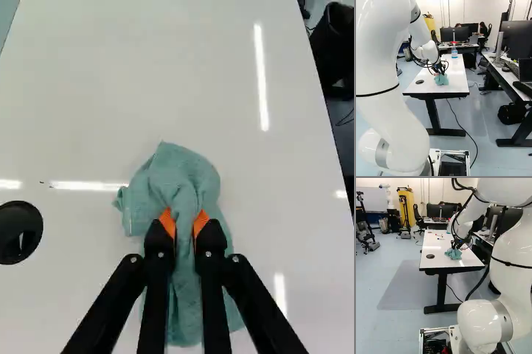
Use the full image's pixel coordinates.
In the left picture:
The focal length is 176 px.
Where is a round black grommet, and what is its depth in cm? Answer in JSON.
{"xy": [12, 232], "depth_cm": 25.1}
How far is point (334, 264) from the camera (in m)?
0.247
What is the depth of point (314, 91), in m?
0.312
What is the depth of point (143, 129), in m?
0.290
